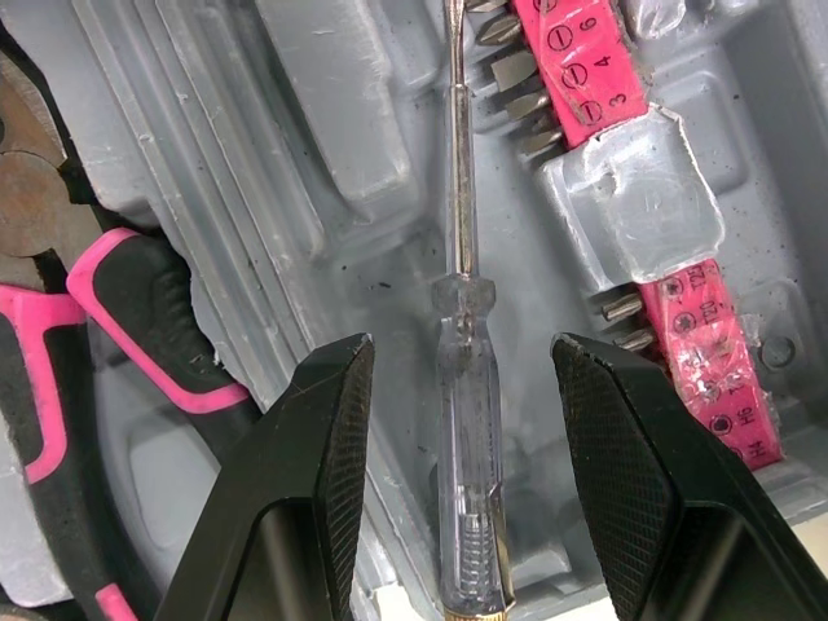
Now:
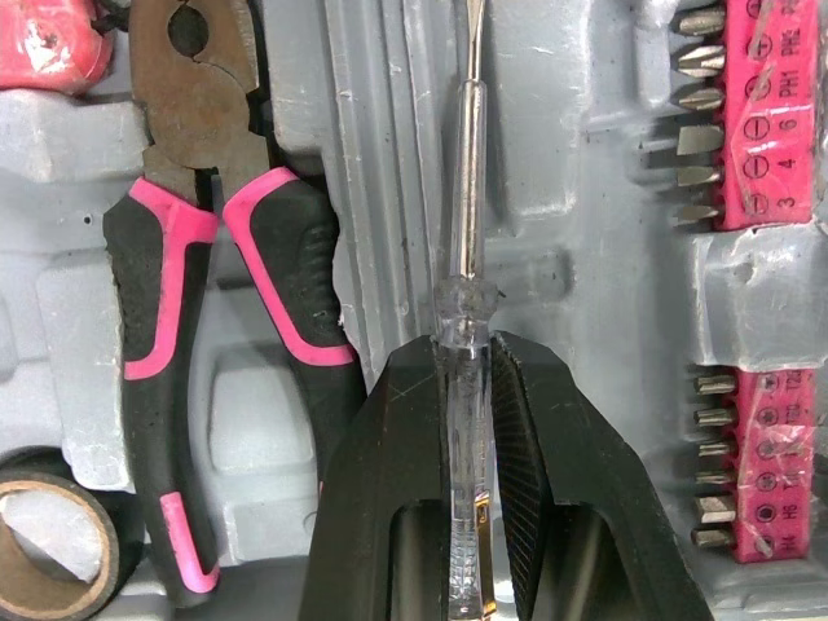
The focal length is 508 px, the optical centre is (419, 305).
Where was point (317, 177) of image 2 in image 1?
[158, 227]
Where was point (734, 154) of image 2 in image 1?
[548, 71]
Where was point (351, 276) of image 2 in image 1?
[213, 312]
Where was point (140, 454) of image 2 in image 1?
[64, 555]
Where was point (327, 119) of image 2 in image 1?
[142, 168]
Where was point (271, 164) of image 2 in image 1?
[103, 229]
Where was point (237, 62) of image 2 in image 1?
[39, 141]
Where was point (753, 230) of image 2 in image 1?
[596, 138]
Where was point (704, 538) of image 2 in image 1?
hidden
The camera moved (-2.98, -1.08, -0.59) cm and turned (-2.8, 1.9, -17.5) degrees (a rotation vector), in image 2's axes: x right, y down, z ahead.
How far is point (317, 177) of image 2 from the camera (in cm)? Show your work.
Same point in image 1: (158, 227)
Lens distortion: small
Corrected for the turn = (158, 227) rotated by (2.8, -1.9, 17.5) degrees = (174, 120)
Disparity in x = 174 − 317 = -143 px
Pixels from centre = 174 − 419 = -245 px
Depth = (focal length × move right − pixels from centre × move ahead) ÷ disparity = (508 × (-2.98) − (-245) × (-0.59)) ÷ (-143) = (-1513.84 − 144.55) ÷ (-143) = -1658.39 ÷ (-143) = 11.6 cm
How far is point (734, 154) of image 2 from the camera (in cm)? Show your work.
Same point in image 1: (548, 71)
Lens distortion: small
Corrected for the turn = (548, 71) rotated by (2.8, -1.9, 17.5) degrees = (602, 91)
Disparity in x = 602 − 734 = -132 px
Pixels from centre = 602 − 419 = 183 px
Depth = (focal length × move right − pixels from centre × move ahead) ÷ disparity = (508 × (-2.98) − 183 × (-0.59)) ÷ (-132) = (-1513.84 − (-107.97)) ÷ (-132) = -1405.87 ÷ (-132) = 10.7 cm
